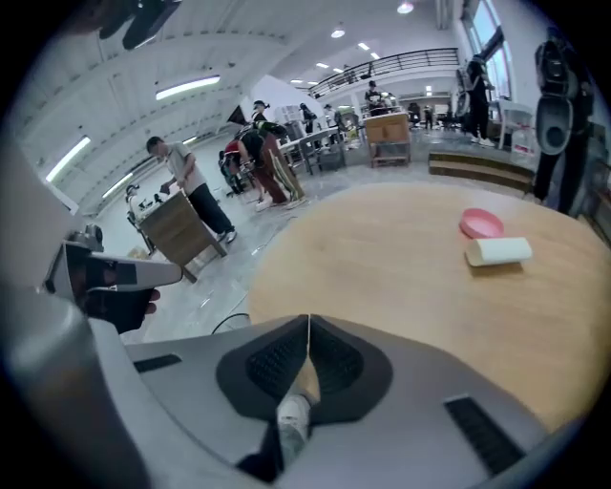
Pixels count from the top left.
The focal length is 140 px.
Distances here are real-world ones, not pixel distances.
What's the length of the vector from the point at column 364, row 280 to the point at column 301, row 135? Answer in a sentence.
The direct distance between the point at column 364, row 280 and the point at column 301, row 135 works out to 13.6 ft.
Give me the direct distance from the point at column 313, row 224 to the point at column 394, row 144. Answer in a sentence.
The point at column 313, row 224 and the point at column 394, row 144 sit about 8.1 ft from each other.
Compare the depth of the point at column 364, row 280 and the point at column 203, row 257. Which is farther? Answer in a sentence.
Between the point at column 203, row 257 and the point at column 364, row 280, the one that lies farther from the camera is the point at column 203, row 257.
